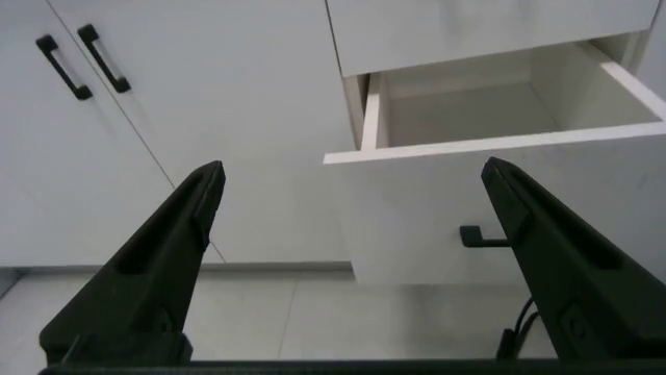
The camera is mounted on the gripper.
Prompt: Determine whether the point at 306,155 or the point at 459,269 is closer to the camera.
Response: point at 459,269

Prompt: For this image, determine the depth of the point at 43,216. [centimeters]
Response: 80.3

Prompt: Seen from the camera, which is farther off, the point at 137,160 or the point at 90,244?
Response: point at 90,244

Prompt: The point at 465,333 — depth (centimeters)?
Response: 70.0

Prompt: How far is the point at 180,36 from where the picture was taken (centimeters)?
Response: 48.4

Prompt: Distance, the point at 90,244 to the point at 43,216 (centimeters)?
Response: 11.6

